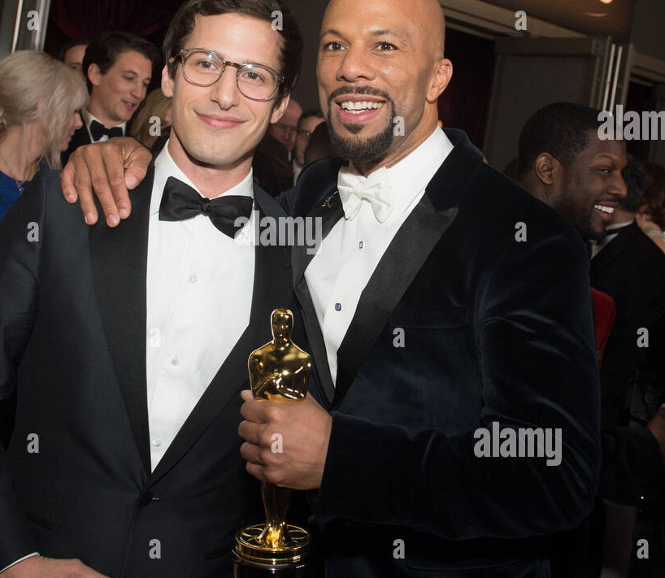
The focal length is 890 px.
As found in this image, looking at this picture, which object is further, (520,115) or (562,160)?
(520,115)

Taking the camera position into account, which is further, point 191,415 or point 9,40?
point 9,40

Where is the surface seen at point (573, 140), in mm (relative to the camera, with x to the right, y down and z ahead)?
(719, -446, 2709)

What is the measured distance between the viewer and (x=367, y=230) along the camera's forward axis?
1.58m

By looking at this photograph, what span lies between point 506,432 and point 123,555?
668 millimetres

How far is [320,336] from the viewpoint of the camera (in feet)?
5.07

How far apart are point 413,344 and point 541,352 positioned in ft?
0.67

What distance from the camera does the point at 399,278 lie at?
1.45m

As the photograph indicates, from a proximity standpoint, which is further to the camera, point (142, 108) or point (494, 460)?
point (142, 108)

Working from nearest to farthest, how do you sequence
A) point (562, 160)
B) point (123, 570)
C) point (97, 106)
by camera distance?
point (123, 570) → point (562, 160) → point (97, 106)

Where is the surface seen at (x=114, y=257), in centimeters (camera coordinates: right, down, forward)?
(-38, -6, 154)

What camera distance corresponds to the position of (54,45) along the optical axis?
737 centimetres

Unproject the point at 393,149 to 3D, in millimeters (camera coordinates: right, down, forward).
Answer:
(106, -247, 1578)

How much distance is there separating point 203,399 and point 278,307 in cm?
22

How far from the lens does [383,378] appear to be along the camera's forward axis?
4.70 feet

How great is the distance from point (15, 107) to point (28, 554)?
7.18 ft

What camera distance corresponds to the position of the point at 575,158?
2700 mm

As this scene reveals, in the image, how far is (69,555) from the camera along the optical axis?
1.48 m

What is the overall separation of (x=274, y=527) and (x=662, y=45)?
28.1 ft

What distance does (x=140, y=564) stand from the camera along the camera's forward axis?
4.85ft

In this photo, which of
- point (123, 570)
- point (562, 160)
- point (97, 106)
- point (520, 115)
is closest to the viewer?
point (123, 570)

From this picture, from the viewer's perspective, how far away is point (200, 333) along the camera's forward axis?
5.21 feet

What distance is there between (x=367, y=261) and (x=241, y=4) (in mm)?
533
